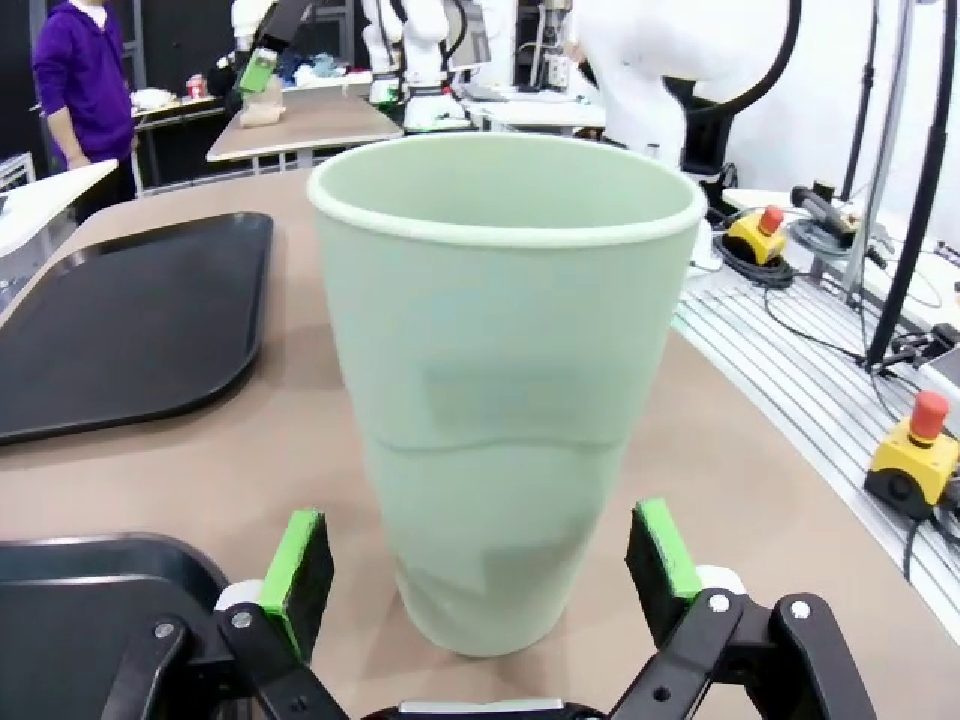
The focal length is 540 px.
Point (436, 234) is 15.8 centimeters above the table.
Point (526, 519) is 8.9 centimeters above the table.
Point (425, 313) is 14.4 centimeters above the table.
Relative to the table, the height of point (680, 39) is 20.8 centimeters.
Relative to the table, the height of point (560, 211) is 13.9 centimeters.
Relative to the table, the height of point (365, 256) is 15.2 centimeters.
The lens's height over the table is 18.7 centimeters.
